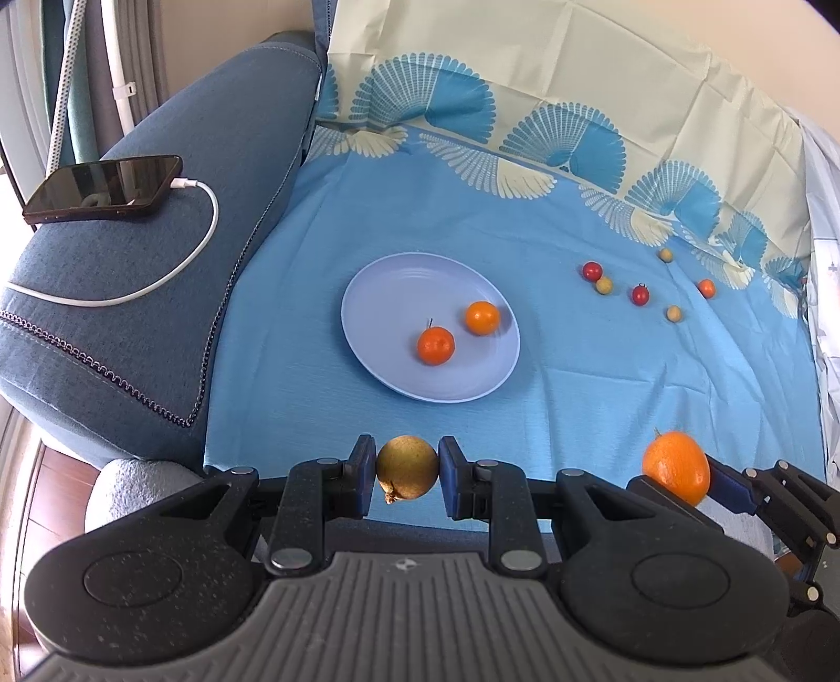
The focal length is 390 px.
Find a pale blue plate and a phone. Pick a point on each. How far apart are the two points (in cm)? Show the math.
Pale blue plate: pixel (383, 294), depth: about 42.3 cm
Phone: pixel (105, 185), depth: about 22.7 cm
Gap across the image: about 23.4 cm
Depth gap = 42.3 - 22.7 = 19.6 cm
Straight-line distance = sqrt(gap across the image^2 + depth gap^2) = sqrt(23.4^2 + 19.6^2) = 30.5 cm
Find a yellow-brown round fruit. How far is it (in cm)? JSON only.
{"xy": [407, 475], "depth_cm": 12.9}
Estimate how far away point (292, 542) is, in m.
0.064
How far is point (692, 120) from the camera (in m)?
0.525
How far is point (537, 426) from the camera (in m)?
0.381
